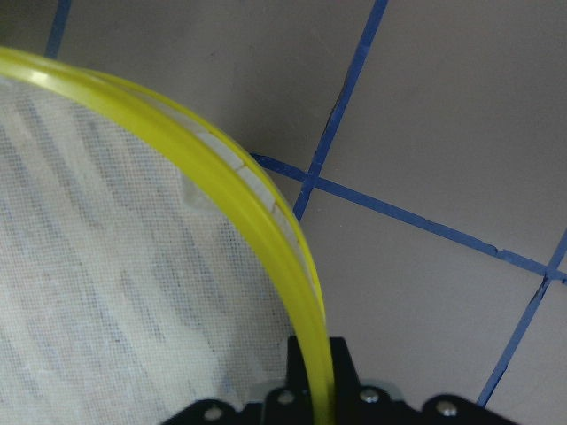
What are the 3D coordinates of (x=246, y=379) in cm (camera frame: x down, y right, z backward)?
(6.6, -1.6, -15.8)

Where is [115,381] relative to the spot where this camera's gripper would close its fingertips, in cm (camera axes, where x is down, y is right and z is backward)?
(0.8, -8.0, -0.3)

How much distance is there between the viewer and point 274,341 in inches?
5.93

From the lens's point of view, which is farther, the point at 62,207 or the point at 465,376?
the point at 465,376

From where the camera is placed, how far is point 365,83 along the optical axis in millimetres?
341

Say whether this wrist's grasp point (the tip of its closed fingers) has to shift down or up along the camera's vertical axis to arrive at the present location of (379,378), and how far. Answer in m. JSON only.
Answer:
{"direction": "down", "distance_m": 0.100}

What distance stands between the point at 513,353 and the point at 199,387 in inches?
13.41

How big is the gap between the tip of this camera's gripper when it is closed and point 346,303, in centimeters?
22.2

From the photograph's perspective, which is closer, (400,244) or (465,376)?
(400,244)

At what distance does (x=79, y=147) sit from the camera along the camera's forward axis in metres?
0.136

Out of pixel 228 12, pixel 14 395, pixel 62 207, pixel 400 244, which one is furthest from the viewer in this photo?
pixel 400 244

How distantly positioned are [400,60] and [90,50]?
0.833ft

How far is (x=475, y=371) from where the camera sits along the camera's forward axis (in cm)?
38.9

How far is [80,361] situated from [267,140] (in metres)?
0.231

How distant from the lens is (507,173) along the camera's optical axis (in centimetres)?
35.5

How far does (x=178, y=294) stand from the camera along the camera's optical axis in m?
0.151

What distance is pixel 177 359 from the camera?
0.158 metres

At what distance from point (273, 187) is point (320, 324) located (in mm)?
52

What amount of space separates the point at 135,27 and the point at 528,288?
41.1cm

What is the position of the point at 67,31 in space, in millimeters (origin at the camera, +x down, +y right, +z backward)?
(-145, -180, -332)

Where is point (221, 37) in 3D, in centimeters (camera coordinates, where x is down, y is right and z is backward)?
(-14.0, -5.5, -33.3)

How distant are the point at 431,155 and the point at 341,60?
0.111 m

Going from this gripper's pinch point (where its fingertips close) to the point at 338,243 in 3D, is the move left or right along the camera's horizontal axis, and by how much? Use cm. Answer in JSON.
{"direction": "right", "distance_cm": 3.4}

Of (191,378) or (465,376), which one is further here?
(465,376)

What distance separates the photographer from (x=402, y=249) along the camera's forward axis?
1.203 ft

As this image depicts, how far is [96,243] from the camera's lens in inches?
5.81

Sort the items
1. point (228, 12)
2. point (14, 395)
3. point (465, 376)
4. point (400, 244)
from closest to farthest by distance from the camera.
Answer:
point (14, 395)
point (228, 12)
point (400, 244)
point (465, 376)
